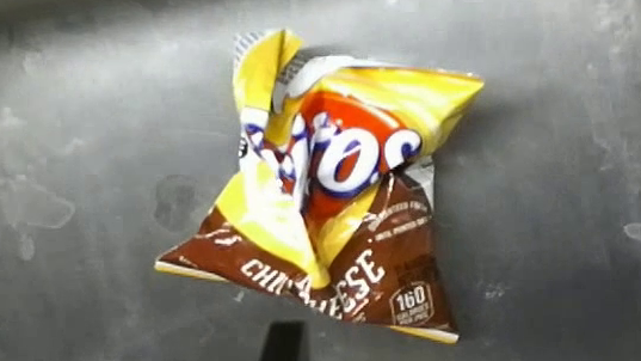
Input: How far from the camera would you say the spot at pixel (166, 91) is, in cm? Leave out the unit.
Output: 37.7
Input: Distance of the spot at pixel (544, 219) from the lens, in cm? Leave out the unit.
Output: 35.3
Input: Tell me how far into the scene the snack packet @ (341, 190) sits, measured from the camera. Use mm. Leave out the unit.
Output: 318
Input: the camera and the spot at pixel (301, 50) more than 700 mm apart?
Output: No.
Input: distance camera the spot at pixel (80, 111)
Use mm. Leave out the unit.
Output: 385
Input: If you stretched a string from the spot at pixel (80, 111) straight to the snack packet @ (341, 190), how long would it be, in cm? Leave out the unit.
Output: 13.3
